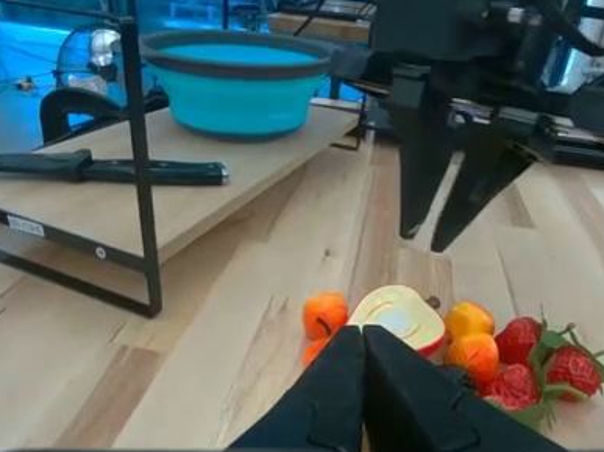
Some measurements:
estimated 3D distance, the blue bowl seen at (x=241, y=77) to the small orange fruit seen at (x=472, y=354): 30.9 cm
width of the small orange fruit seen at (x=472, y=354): 2.8 cm
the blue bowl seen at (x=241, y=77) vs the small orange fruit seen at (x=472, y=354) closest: the small orange fruit
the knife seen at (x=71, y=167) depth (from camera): 39.5 cm
